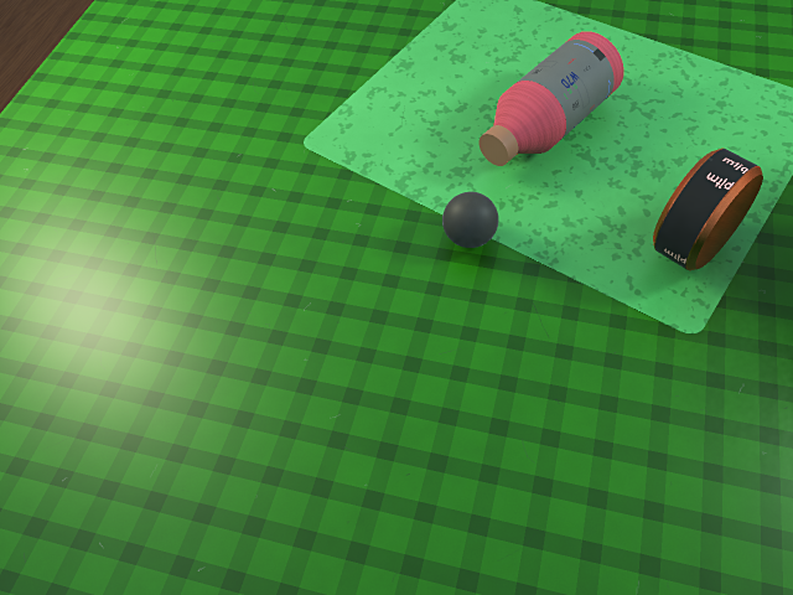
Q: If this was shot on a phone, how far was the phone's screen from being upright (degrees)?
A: 54
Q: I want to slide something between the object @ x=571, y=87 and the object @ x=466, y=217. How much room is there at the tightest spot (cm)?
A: 4
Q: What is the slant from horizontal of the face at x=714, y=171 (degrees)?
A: 9
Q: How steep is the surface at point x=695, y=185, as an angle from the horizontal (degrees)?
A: 29
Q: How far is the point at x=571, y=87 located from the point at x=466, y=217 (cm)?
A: 15
